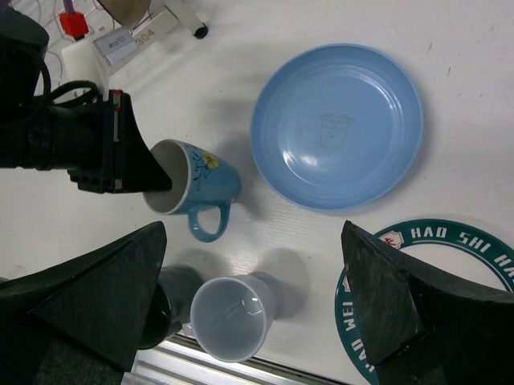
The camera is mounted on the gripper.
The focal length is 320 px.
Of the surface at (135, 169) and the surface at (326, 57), the surface at (135, 169) is higher.
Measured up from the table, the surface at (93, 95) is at 17.9 centimeters.
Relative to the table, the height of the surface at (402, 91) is 1.8 centimeters.
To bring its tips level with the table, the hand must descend 25.2 centimeters.
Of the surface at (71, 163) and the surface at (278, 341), the surface at (71, 163) is higher.
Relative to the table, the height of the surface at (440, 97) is 0.0 centimeters.
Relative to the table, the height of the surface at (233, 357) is 9.4 centimeters.
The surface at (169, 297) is 8.6 centimeters above the table.
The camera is 39.1 centimeters above the table.
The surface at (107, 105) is 17.7 centimeters above the table.
